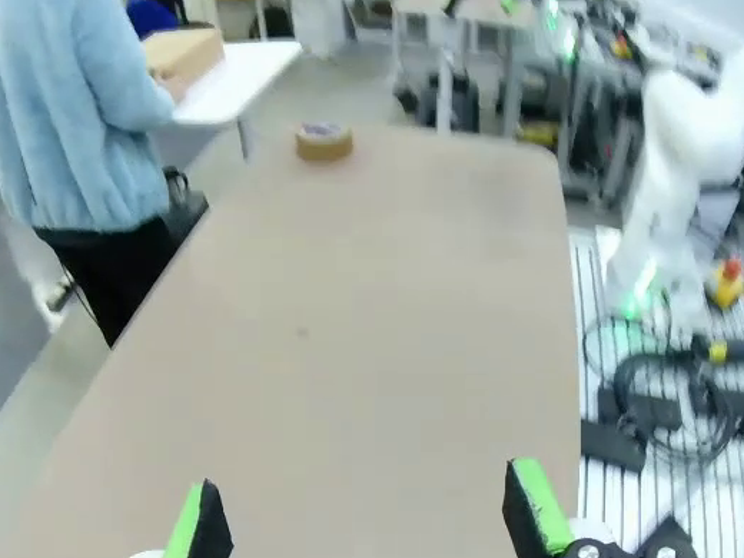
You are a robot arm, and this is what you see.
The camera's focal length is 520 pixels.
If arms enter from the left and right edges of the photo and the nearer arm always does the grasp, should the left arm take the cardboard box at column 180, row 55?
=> Yes
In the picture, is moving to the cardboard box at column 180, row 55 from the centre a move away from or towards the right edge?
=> Away from
